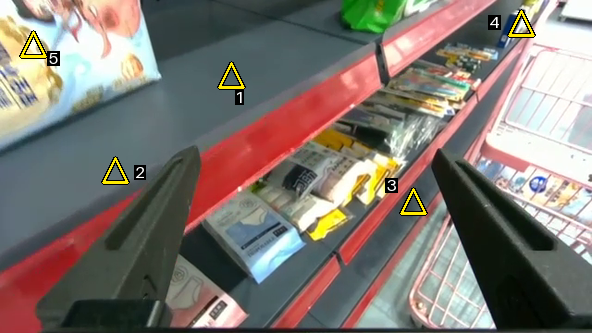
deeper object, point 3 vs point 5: Point 3.
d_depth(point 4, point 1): 105.7 centimeters.
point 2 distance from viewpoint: 18.1 centimeters.
